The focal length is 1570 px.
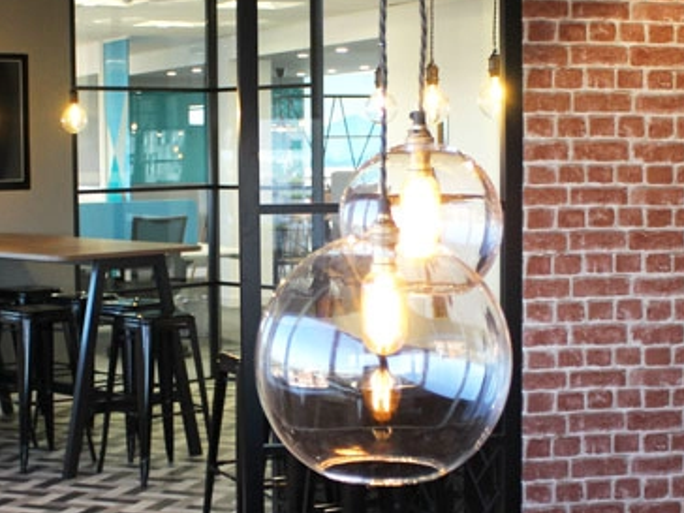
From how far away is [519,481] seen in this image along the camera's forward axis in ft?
15.6

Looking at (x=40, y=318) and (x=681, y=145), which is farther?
(x=40, y=318)

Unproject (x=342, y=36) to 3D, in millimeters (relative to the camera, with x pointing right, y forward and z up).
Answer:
(3, 4950, 693)

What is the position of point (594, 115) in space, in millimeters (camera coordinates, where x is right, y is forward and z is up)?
(751, 4686, 419)

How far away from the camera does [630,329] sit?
15.7 ft

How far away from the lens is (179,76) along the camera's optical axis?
971 cm

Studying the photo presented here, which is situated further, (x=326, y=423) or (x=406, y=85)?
(x=406, y=85)

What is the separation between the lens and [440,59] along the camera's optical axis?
4.80 meters

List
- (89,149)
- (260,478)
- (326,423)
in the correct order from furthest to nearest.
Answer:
(89,149) → (260,478) → (326,423)

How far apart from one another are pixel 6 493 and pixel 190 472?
34.0 inches

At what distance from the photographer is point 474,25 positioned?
15.4 ft

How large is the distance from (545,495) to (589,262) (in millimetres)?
720

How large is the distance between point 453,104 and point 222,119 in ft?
17.0

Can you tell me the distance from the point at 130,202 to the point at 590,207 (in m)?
5.28

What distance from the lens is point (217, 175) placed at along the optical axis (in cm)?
987

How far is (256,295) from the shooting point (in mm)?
4539

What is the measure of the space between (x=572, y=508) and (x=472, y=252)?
225 centimetres

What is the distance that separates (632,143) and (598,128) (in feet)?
0.38

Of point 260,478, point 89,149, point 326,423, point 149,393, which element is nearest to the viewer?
point 326,423

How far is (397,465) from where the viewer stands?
67.5 inches

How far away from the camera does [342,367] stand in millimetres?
1665

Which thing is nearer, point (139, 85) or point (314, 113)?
point (314, 113)

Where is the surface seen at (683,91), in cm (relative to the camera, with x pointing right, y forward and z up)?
(102, 473, 50)
